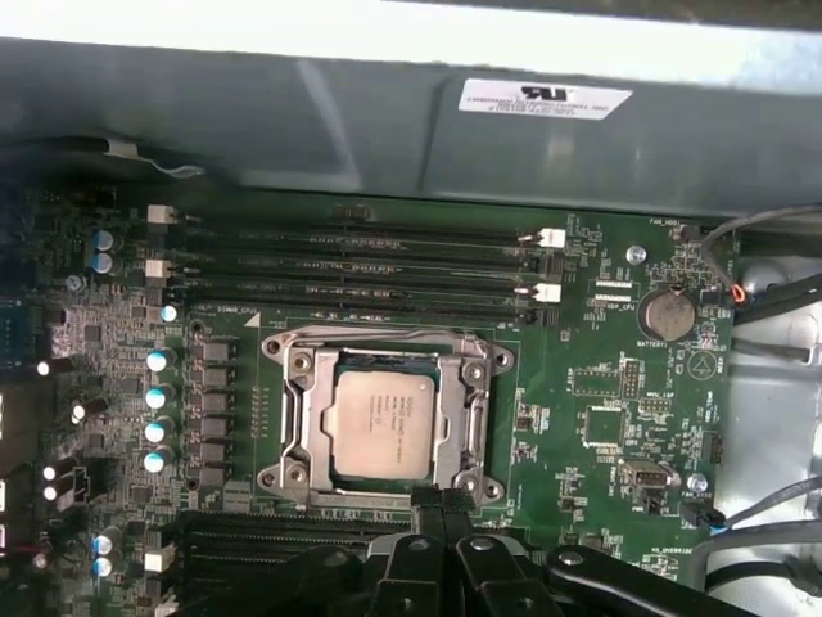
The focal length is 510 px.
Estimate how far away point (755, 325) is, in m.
0.232
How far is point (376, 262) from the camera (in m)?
0.209
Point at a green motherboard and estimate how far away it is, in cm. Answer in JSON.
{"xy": [604, 400], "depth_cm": 21.7}
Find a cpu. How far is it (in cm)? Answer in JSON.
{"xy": [382, 417], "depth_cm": 20.7}
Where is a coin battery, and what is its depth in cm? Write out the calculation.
Position in the image: (667, 312)
Edge pixels: (637, 312), (696, 312)
Apparent size = 696 - 637 = 59 px
Physical size ~ 2.4 cm
Depth = focal length * physical size / apparent size = 510 * 2.4 / 59 = 20.7 cm
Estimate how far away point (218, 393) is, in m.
0.207
